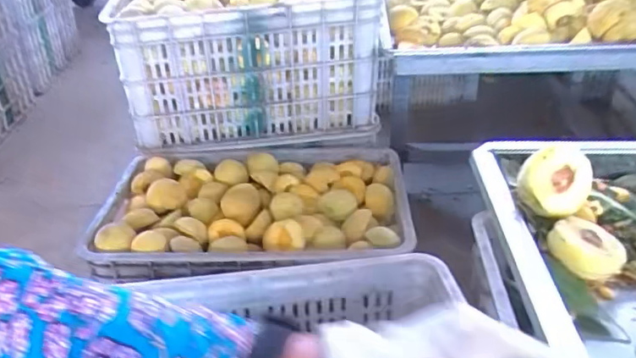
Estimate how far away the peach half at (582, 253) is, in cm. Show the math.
Edges: (552, 225), (619, 273)
Physical size ≈ 7.7 cm
Size in pixels = √((619 - 552)² + (273 - 225)²) = 82 px
Focal length ≈ 540 px
Distance from the camera = focal length · physical size / size in pixels = 540 · 7.7 / 82 = 50.7 cm
